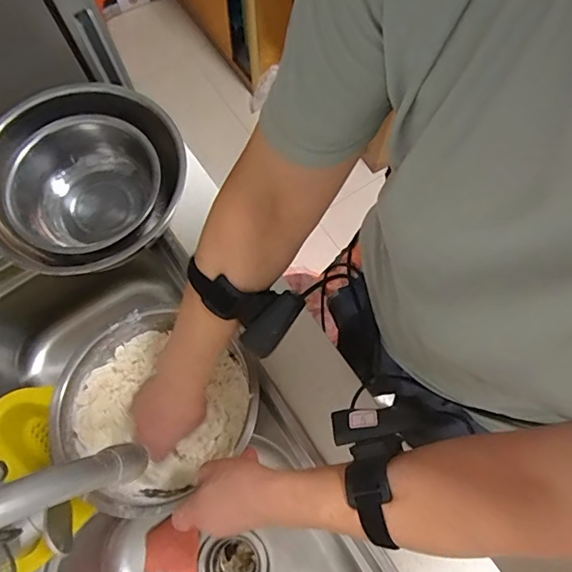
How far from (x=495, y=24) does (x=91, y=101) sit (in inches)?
23.28

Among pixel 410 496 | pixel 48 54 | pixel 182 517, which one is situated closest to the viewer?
pixel 410 496

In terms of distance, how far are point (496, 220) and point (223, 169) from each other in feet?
6.11

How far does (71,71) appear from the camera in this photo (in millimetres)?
1105

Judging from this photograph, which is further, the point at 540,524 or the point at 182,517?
the point at 182,517

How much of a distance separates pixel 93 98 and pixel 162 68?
1378mm

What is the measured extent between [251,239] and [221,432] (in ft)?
0.94

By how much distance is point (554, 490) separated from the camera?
28.8cm

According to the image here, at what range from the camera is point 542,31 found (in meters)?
0.19

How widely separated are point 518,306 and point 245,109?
1.94 metres

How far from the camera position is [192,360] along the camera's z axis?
0.46 meters

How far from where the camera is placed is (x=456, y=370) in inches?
16.95

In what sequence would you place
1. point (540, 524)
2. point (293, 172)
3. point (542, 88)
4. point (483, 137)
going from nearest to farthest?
point (542, 88) → point (483, 137) → point (540, 524) → point (293, 172)

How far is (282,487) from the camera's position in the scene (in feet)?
1.29

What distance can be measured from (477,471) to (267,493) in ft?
0.58

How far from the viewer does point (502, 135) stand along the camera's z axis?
0.741 feet

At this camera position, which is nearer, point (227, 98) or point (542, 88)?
point (542, 88)

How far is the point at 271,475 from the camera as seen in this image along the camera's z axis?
41.0cm

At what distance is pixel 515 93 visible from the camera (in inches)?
8.27

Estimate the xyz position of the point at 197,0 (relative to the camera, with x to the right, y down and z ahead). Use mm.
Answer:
(-283, -911, 1530)

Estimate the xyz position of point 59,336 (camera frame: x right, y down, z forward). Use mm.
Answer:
(-374, 83, 779)

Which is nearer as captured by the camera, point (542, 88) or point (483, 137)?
point (542, 88)

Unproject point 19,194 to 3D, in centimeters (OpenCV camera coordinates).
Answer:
(-36.0, -12.3, 64.3)
